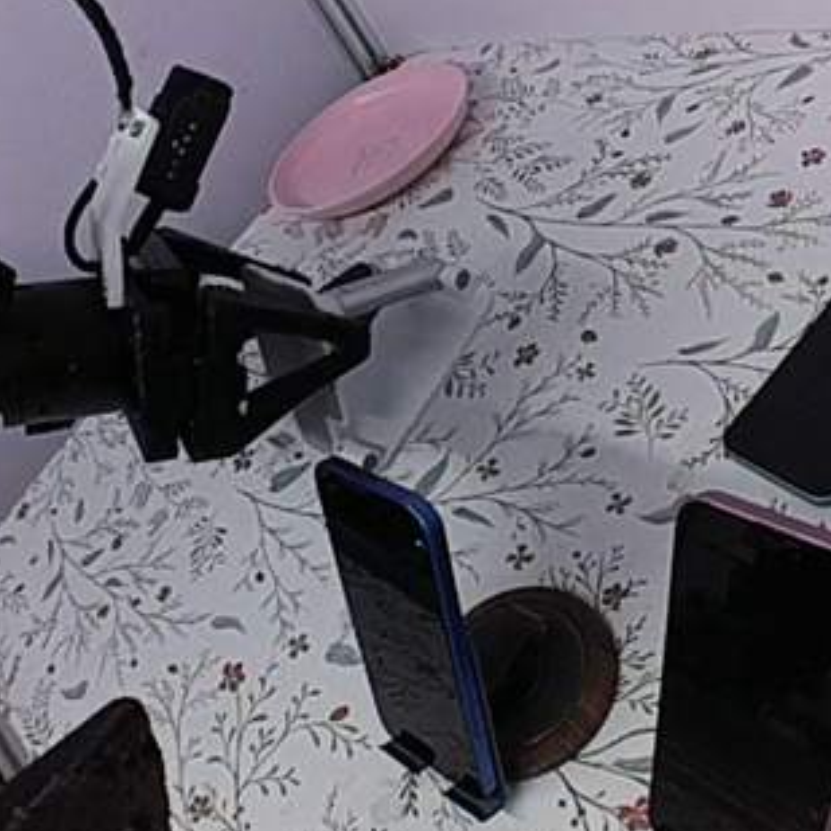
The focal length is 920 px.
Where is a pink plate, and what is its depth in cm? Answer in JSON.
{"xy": [380, 135], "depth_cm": 81.0}
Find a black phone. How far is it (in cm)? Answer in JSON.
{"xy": [781, 601], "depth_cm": 24.2}
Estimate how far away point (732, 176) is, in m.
0.568
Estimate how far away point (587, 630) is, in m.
0.380
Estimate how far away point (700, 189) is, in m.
0.570
